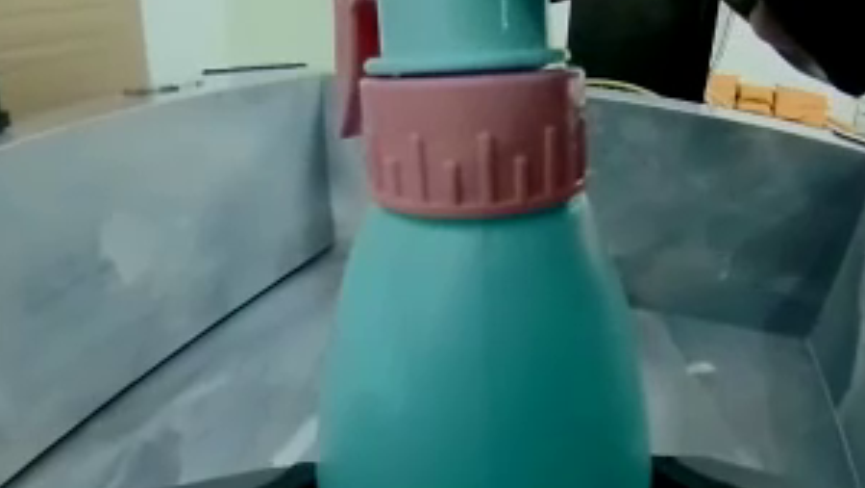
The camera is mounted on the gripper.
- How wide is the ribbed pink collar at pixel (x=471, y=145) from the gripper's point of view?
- About 1.6cm, judging by the image.
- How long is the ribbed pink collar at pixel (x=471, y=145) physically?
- Somewhere around 2.8cm.
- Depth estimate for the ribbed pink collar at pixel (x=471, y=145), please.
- That's 4.8cm.
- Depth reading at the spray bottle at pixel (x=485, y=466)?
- 5.2cm.
